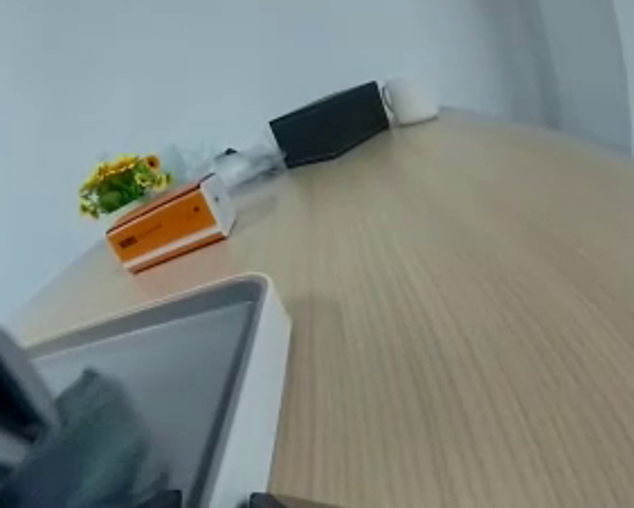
camera-nearest of the surface at (142, 407) and the surface at (19, 331) ... The surface at (142, 407)
extra camera distance the surface at (165, 392) compared to the surface at (185, 432) ... 3 centimeters
range to the surface at (378, 237) ... 28 centimeters
estimated depth of the surface at (136, 214) ... 41 centimeters
line length the surface at (136, 214) to the surface at (378, 237) ... 31 centimeters
